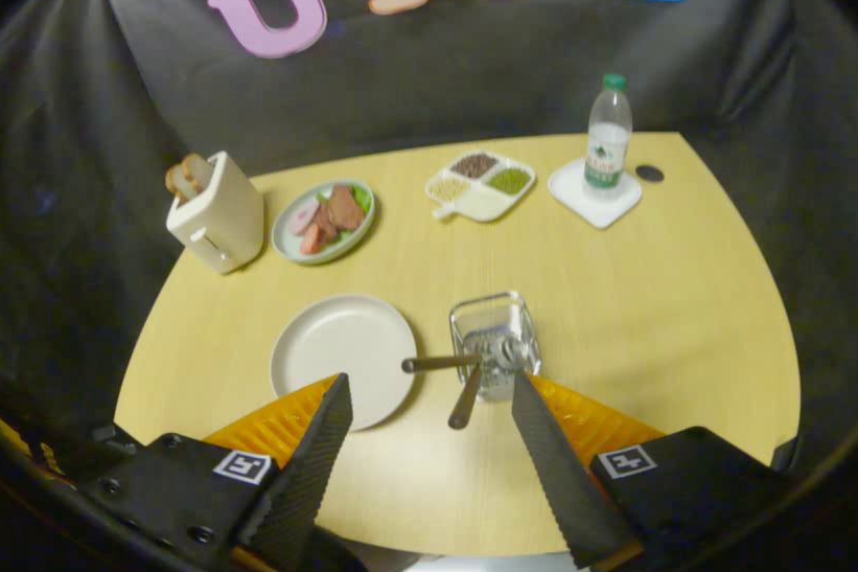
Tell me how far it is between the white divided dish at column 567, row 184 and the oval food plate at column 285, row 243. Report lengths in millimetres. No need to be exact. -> 512 millimeters.
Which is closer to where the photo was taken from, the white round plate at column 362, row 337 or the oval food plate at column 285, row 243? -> The white round plate.
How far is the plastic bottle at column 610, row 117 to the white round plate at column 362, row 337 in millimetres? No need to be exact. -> 467 millimeters.
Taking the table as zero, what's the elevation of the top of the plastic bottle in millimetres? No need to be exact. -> 226 millimeters.
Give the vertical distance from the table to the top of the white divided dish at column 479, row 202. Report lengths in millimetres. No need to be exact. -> 16 millimeters.
